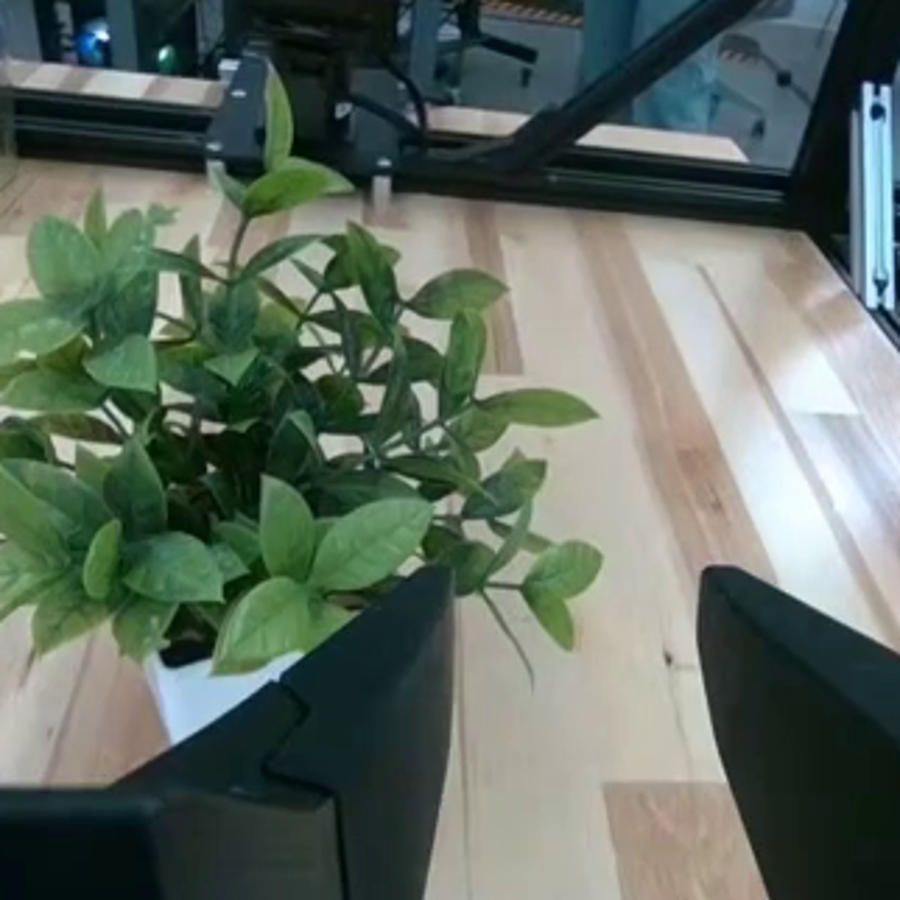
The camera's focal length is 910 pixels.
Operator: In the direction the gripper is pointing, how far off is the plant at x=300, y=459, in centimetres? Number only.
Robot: 8.9
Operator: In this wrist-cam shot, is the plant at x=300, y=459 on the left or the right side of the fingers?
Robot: left
